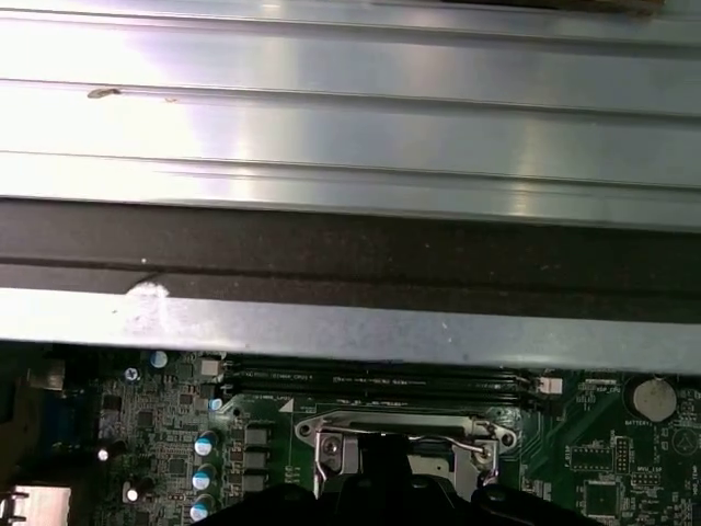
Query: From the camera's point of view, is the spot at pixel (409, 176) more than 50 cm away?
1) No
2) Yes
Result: 1) No
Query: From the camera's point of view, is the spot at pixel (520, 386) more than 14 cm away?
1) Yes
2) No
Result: 1) Yes
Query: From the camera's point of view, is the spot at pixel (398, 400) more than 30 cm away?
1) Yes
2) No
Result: 2) No
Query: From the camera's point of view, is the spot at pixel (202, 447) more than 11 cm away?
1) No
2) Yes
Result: 2) Yes
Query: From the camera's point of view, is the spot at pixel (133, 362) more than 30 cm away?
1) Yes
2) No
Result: 2) No
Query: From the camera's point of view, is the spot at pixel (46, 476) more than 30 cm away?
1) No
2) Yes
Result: 1) No
